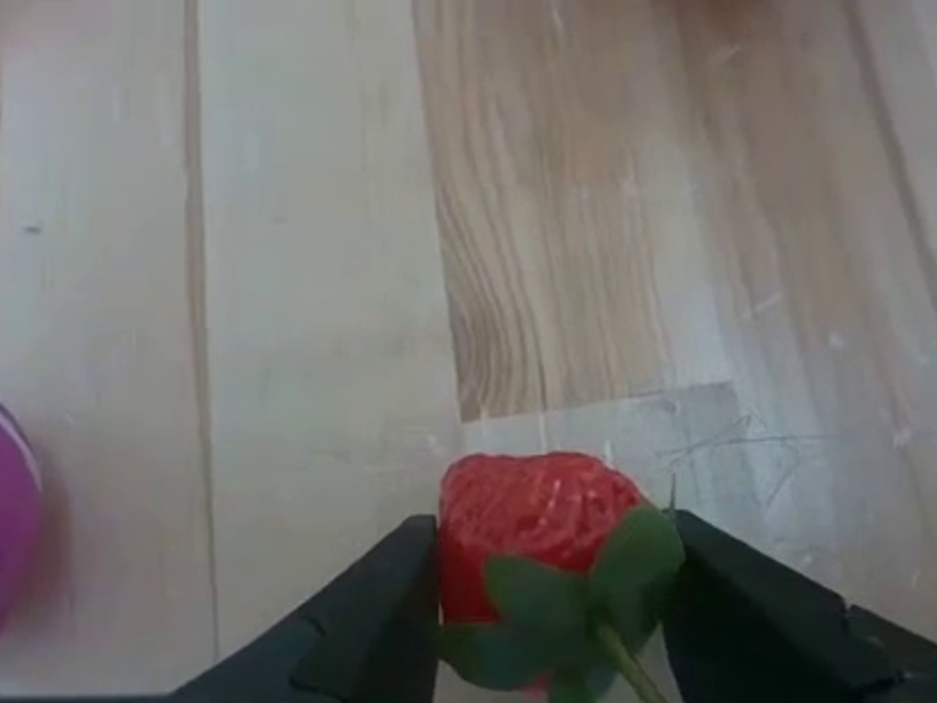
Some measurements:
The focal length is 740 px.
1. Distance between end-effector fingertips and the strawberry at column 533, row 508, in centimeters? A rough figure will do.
I estimate 2 cm.
